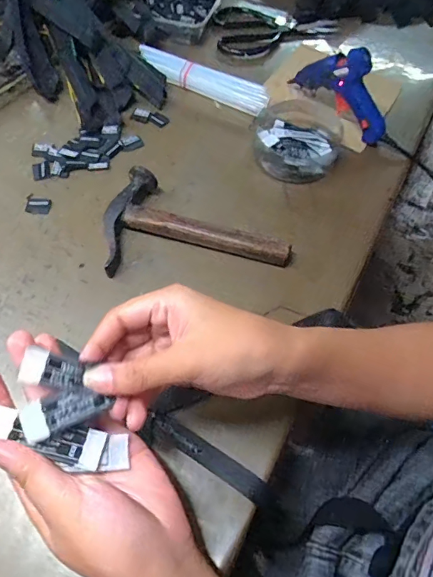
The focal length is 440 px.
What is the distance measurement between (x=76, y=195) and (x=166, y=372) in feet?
0.974

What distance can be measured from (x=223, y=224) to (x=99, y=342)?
0.244 m

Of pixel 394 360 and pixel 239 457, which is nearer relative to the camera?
pixel 394 360

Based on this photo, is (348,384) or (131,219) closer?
(348,384)

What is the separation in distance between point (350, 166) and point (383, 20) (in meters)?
0.323

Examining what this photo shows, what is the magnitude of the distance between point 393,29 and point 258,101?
1.000ft

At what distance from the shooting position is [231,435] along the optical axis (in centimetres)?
36.3

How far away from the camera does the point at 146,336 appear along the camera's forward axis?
0.968ft

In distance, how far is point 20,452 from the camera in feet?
0.772

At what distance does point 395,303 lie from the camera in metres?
0.808

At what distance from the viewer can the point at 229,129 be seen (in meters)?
0.553

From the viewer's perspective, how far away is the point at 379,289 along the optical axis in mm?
798

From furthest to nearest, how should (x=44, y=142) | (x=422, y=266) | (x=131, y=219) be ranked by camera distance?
(x=422, y=266), (x=44, y=142), (x=131, y=219)

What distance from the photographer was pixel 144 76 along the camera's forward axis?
0.551 metres

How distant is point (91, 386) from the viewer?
0.254 metres

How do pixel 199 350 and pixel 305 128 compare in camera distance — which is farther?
pixel 305 128

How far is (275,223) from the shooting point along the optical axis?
48.3 cm

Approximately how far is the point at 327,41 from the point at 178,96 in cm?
25.9

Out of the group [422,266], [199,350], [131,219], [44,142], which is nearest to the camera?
[199,350]

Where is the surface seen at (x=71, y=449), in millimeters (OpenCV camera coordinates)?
(-82, 90, 256)

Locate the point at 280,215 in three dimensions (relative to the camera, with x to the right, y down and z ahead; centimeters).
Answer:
(7.0, -8.0, 48.5)

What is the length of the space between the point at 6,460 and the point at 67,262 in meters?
0.237

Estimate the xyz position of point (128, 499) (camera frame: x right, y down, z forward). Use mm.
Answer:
(-46, 109, 241)
